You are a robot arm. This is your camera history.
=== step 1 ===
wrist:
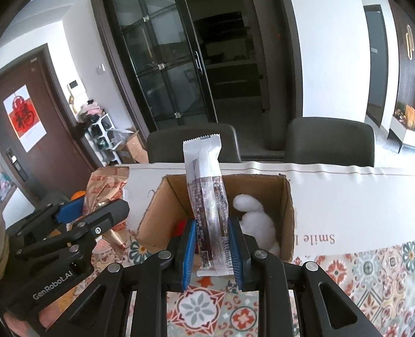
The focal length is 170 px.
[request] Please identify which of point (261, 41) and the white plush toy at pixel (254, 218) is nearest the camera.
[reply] The white plush toy at pixel (254, 218).
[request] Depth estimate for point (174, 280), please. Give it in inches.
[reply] 2.5 in.
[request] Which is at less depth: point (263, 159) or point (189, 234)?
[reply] Point (189, 234).
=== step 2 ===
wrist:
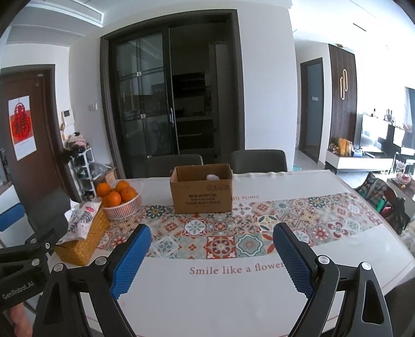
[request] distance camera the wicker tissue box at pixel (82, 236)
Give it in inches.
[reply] 14.8 in.
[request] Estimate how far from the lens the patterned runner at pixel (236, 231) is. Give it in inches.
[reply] 22.2 in.
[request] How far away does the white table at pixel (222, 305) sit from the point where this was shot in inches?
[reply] 12.4 in.
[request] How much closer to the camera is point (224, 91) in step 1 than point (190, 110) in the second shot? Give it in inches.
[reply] 25.2 in.
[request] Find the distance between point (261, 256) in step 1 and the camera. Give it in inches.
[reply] 2.9 in.
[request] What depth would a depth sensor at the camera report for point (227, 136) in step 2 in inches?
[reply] 77.9 in.
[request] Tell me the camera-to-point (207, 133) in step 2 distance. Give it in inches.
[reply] 140.6 in.
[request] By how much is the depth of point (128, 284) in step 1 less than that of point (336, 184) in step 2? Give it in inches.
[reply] 28.4 in.
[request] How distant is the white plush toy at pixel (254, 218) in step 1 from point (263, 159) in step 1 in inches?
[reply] 55.9 in.
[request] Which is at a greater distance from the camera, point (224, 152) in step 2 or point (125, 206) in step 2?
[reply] Point (224, 152) in step 2.
